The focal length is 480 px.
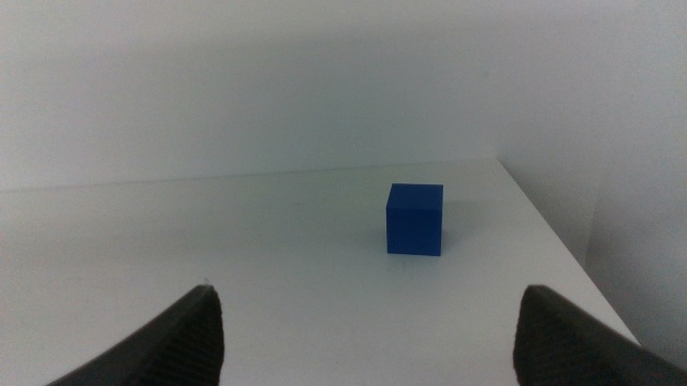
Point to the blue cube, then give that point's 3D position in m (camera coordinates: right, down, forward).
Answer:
(415, 219), at (0.072, 0.022, 0.441)

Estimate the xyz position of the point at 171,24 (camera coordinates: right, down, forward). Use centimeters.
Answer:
(-19.3, -20.0, 56.8)

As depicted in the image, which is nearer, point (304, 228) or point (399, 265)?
point (399, 265)

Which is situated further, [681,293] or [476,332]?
[681,293]

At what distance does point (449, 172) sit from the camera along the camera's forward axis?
62.9 centimetres

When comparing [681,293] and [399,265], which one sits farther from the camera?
[681,293]

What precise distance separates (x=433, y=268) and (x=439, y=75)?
10.73 inches

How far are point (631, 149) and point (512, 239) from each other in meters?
0.241

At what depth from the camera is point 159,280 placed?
0.454 metres

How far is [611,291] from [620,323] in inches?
12.76

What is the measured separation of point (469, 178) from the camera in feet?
1.994

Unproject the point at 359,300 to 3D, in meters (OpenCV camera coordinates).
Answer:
(0.019, 0.088, 0.406)

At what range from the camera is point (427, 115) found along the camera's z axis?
2.053ft

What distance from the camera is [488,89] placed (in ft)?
2.008

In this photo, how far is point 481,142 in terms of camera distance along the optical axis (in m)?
0.644

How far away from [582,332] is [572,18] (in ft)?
1.926

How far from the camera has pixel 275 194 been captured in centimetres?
60.5

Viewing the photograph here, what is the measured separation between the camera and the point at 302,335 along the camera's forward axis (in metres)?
0.373
